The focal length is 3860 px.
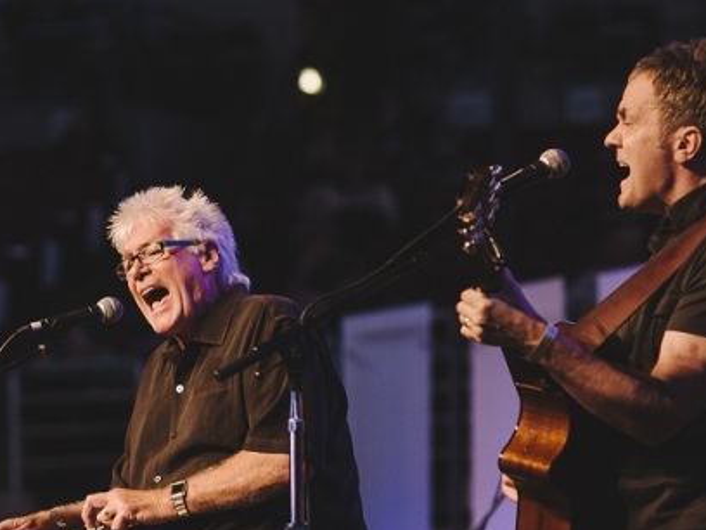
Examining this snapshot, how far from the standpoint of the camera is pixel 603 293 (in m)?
13.4

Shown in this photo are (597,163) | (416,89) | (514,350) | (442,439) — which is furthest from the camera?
(416,89)

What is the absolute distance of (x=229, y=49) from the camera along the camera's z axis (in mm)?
31911

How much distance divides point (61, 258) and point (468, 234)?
63.5 feet

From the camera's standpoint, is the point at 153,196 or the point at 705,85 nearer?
the point at 705,85

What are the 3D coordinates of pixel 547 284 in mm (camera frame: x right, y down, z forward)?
(713, 73, 14170)

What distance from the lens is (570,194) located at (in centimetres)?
2406

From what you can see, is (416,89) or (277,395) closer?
(277,395)

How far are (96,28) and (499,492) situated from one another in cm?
1839

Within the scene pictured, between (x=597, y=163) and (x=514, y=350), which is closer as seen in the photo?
(x=514, y=350)

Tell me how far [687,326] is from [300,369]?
1507mm

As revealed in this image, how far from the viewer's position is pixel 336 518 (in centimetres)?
930

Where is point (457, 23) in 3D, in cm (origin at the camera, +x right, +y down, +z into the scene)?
(78, -181, 2899)

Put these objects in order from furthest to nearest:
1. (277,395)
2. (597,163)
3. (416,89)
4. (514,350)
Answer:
(416,89) > (597,163) > (277,395) > (514,350)

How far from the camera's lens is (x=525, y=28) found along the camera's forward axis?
2870cm

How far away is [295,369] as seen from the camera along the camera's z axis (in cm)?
842

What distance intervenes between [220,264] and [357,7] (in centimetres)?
2539

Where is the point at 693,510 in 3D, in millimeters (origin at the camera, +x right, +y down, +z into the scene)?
(624, 449, 7095)

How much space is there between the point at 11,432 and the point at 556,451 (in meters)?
13.1

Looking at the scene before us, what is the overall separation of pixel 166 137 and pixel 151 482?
2270cm

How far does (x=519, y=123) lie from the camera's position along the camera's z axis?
1134 inches

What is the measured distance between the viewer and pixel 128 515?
8.95 meters

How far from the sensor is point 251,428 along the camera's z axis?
30.2ft
